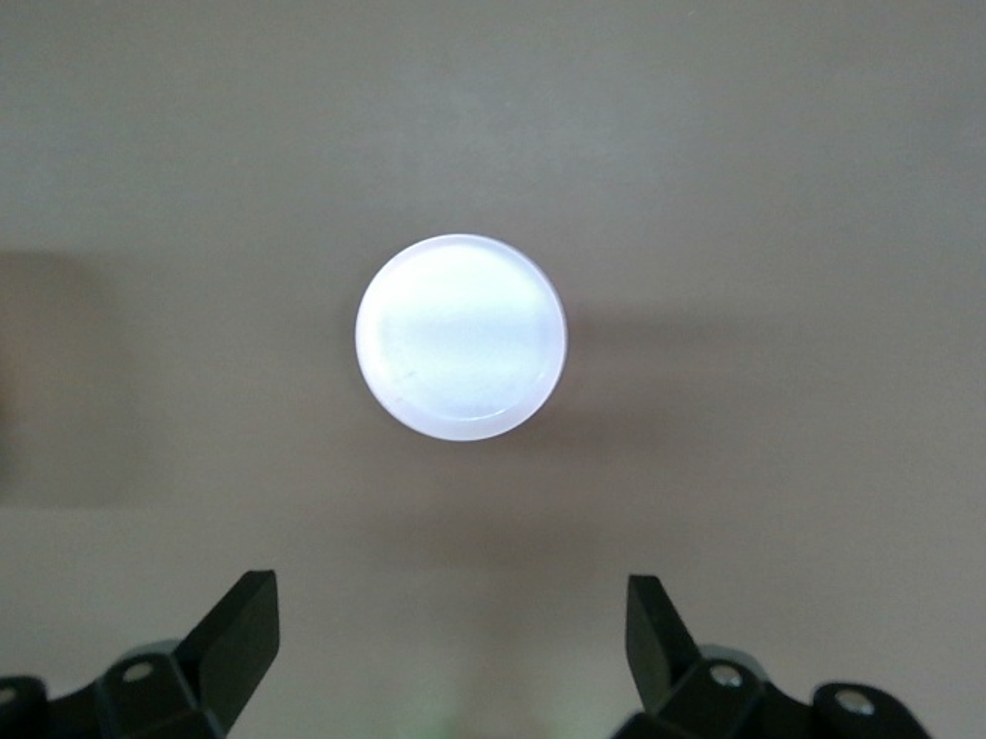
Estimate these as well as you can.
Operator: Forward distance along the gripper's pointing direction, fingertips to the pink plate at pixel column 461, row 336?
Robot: 38.3 centimeters
